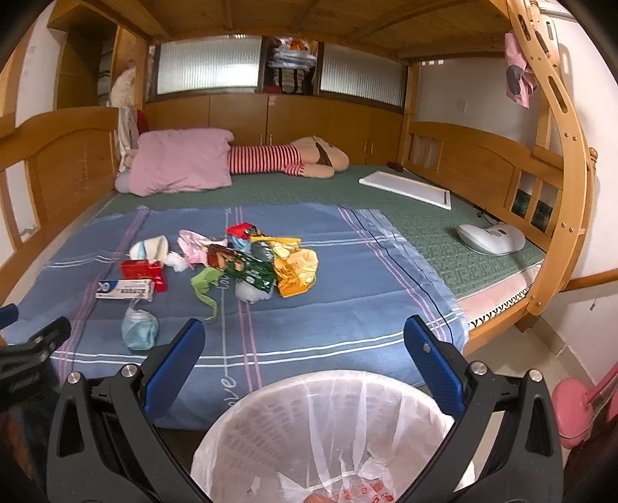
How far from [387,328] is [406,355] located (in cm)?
6.0

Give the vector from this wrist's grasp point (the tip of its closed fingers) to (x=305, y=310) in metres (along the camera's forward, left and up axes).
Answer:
(0.277, 0.002, -0.067)

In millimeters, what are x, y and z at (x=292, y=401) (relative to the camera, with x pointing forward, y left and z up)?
(247, 17, -181)

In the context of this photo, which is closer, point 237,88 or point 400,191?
point 400,191

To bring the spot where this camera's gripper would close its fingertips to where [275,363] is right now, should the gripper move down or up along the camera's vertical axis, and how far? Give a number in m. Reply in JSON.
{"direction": "down", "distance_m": 0.124}

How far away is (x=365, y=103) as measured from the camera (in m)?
1.50

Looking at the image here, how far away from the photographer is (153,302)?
1.227 feet

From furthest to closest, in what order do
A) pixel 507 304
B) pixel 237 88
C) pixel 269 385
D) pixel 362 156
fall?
pixel 362 156 → pixel 237 88 → pixel 507 304 → pixel 269 385

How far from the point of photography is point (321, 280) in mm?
483

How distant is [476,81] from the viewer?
902 mm

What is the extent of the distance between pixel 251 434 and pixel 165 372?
0.786ft

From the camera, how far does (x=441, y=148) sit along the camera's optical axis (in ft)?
4.26

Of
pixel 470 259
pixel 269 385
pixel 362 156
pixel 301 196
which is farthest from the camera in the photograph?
pixel 362 156

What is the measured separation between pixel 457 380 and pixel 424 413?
207 millimetres

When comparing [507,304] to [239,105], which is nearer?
[507,304]

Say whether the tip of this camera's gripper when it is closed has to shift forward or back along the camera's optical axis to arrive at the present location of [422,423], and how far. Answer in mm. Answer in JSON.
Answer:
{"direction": "forward", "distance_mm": 65}

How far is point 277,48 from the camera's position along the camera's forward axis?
1.30m

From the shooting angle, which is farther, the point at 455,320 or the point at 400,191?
the point at 400,191

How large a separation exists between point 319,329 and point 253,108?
1478 mm

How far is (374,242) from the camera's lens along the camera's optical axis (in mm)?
632

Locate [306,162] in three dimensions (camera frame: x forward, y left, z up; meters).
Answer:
(1.227, -0.002, 0.482)

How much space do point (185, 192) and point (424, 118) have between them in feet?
5.60

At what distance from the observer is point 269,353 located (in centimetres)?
32.6

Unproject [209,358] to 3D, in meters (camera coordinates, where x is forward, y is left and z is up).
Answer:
(0.302, 0.141, -0.157)

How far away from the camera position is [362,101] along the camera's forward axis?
1.49 m

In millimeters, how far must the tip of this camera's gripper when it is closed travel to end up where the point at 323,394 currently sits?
185

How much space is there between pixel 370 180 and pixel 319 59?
3.295 feet
